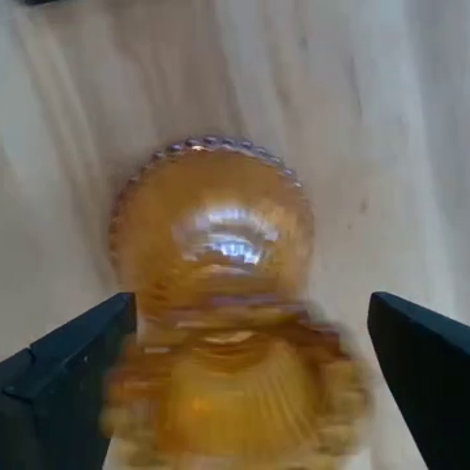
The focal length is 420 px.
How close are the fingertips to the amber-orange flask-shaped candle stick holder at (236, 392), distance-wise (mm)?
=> 26 mm
